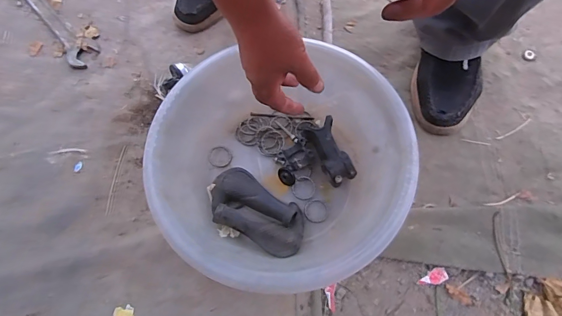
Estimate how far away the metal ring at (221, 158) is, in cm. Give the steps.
Opposite edges: (207, 157), (232, 156)
True span ≈ 4.0 cm
Span in pixels = √((232 − 207)² + (157 − 156)²) = 25 px
Focal length ≈ 370 px
Depth = focal length × true span / span in pixels = 370 × 4.0 / 25 = 59.2 cm
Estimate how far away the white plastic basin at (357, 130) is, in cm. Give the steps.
Opposite edges: (143, 166), (419, 166)
True span ≈ 39.2 cm
Span in pixels = 419 − 143 = 276 px
Depth = focal length × true span / span in pixels = 370 × 39.2 / 276 = 52.6 cm
